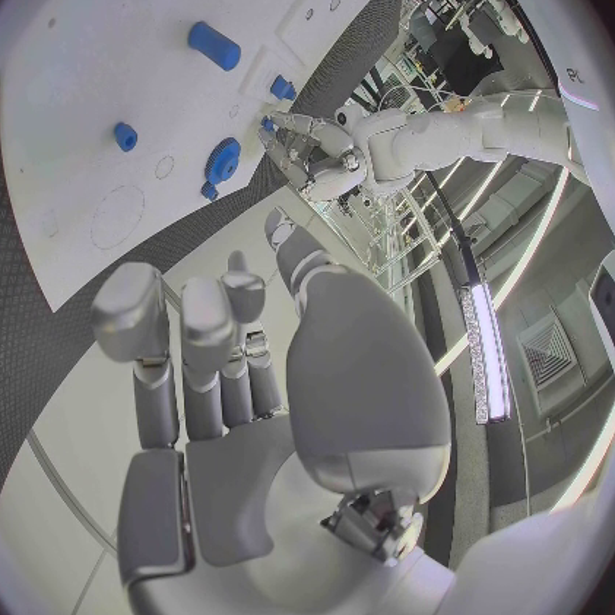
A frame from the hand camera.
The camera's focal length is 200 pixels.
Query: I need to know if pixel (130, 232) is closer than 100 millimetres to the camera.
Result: No
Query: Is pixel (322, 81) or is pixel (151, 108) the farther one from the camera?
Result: As for pixel (322, 81) and pixel (151, 108), the farther away is pixel (322, 81).
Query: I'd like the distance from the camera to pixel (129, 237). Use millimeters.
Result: Pixel (129, 237) lies at roughly 159 millimetres from the camera.
